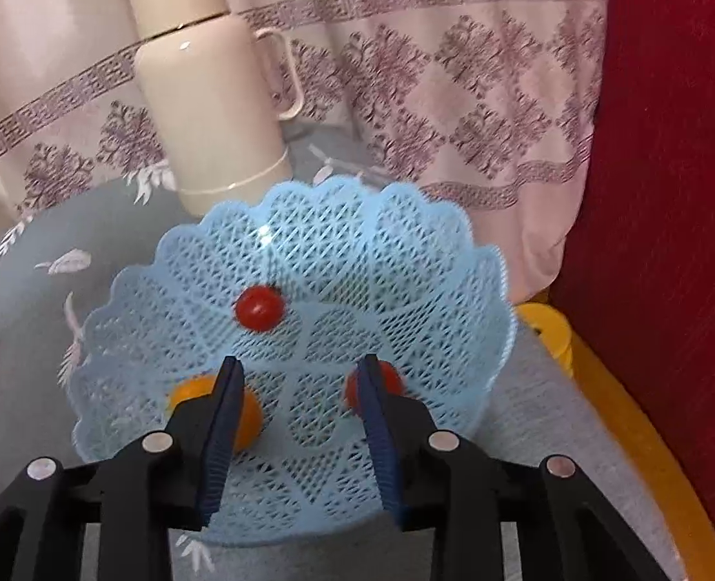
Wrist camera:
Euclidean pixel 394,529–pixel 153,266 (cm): 20
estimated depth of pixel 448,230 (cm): 21
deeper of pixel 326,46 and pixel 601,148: pixel 601,148
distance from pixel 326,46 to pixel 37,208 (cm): 54
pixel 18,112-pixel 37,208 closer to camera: pixel 18,112
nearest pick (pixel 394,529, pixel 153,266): pixel 394,529
